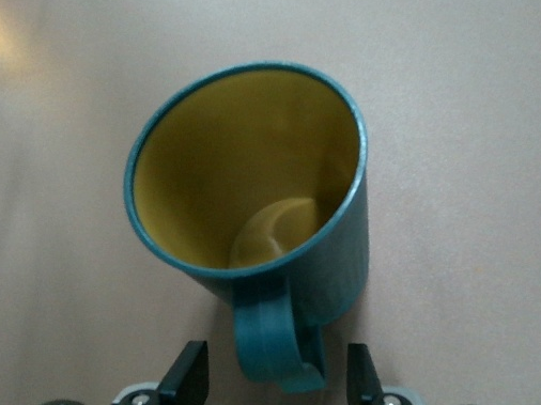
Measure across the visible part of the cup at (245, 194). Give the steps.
Actual span ≈ 10.4 cm
Opposite edges: (243, 65), (249, 379)
Apparent span = √((249 − 243)² + (379 − 65)²) = 314 px
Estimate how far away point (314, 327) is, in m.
0.177
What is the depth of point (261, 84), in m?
0.151
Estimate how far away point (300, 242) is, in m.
0.212
